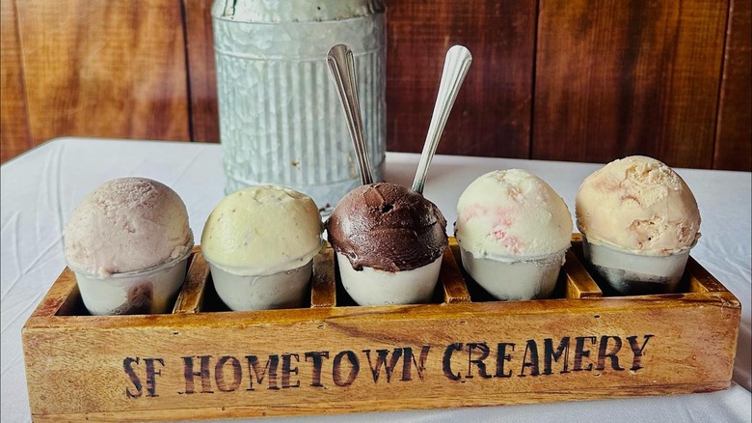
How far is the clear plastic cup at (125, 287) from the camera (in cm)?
57.4
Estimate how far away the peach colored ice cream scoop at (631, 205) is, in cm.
59.3
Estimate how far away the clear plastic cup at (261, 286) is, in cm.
58.2
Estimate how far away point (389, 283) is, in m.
0.575
